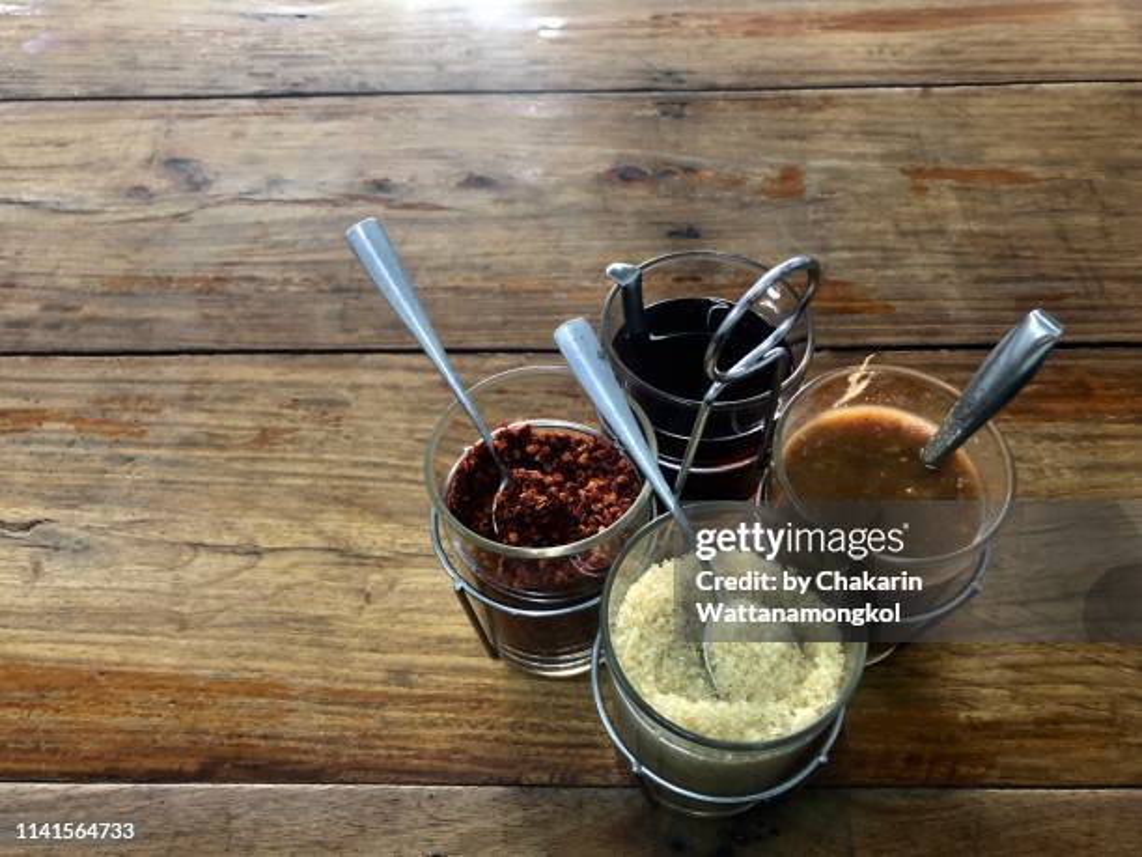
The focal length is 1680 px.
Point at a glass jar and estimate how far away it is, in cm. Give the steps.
Location: (547, 572)
Endpoints: (510, 370), (543, 673)
Apparent span = √((543 − 510)² + (673 − 370)²) = 305 px
Actual span ≈ 8.8 cm
Depth = focal length × actual span ÷ apparent span = 1680 × 8.8 ÷ 305 = 48.5 cm
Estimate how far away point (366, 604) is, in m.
0.511
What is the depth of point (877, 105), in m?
0.633
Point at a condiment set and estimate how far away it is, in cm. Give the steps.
Location: (700, 471)
Endpoints: (431, 510), (1008, 482)
Apparent span = √((1008 − 431)² + (510 − 482)²) = 578 px
Actual span ≈ 16.4 cm
Depth = focal length × actual span ÷ apparent span = 1680 × 16.4 ÷ 578 = 47.7 cm
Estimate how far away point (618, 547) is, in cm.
46.1
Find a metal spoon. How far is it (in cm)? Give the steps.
Location: (626, 432)
Endpoints: (573, 320), (719, 693)
Apparent span = √((719 − 573)² + (693 − 320)²) = 401 px
Actual span ≈ 11.2 cm
Depth = focal length × actual span ÷ apparent span = 1680 × 11.2 ÷ 401 = 46.9 cm
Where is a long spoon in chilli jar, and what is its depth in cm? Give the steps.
Location: (420, 329)
Endpoints: (361, 221), (499, 531)
Apparent span = √((499 − 361)² + (531 − 221)²) = 339 px
Actual span ≈ 10.0 cm
Depth = focal length × actual span ÷ apparent span = 1680 × 10.0 ÷ 339 = 49.6 cm
